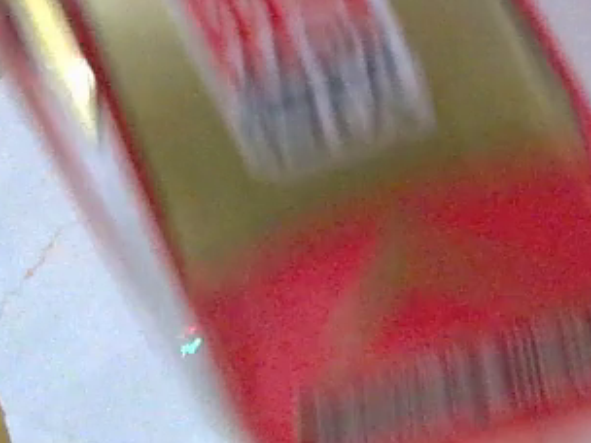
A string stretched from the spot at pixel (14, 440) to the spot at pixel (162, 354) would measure 4.1 inches.
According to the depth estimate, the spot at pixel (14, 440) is 19.5 inches from the camera.
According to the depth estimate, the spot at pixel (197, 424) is 17.8 inches from the camera.
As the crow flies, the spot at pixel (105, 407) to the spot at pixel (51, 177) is 8.1 inches.
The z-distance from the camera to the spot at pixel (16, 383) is 20.4 inches.
